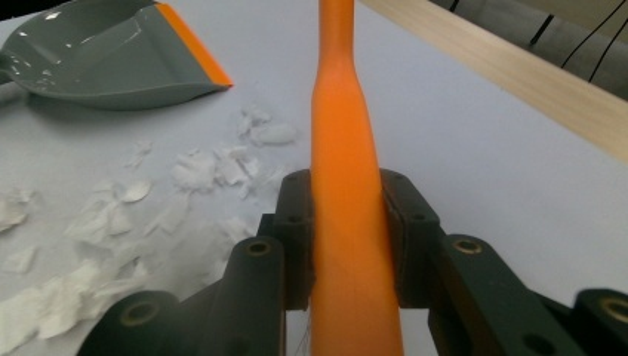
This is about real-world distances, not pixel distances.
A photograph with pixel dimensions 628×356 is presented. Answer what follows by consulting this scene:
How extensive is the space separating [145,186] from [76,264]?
2.43 inches

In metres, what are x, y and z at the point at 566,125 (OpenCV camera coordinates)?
(0.220, -0.045, 0.278)

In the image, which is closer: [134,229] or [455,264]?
[455,264]

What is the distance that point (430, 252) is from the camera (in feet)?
0.243

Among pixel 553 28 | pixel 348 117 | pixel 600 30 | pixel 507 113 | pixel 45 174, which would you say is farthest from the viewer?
pixel 553 28

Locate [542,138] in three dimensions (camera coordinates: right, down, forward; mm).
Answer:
(174, -29, 243)

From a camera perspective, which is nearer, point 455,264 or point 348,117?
point 455,264

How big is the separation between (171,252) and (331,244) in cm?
14.7

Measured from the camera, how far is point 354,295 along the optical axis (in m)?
0.074

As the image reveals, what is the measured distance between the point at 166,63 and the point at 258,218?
19.3cm

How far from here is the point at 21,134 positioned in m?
0.255

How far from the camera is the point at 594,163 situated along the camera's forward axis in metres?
0.228

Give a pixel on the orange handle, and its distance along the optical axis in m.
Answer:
(348,223), 0.082 m

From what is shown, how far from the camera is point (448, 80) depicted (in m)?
0.284

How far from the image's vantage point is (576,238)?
7.69 inches

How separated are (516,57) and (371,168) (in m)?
0.339

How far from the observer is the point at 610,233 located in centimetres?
19.7

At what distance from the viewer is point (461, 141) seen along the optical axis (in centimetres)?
24.2
